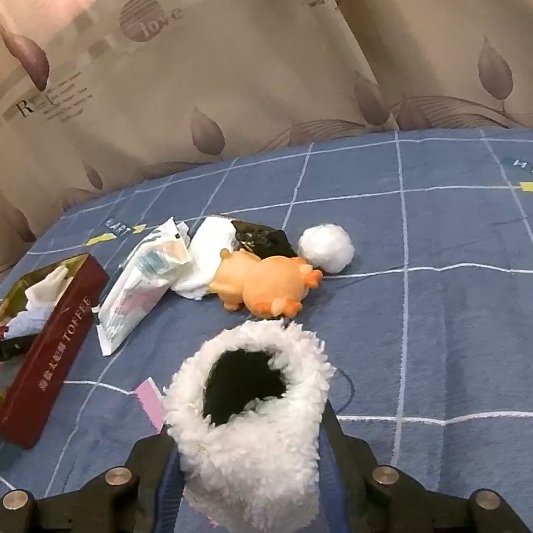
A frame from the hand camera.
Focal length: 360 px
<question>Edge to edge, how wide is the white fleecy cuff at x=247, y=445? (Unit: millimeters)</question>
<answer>~49 millimeters</answer>
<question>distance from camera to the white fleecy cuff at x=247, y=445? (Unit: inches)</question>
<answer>~4.0 inches</answer>
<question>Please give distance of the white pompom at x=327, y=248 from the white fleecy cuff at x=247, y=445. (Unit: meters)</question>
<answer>~0.197 meters</answer>
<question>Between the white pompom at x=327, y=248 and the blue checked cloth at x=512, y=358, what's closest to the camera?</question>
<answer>The blue checked cloth</answer>
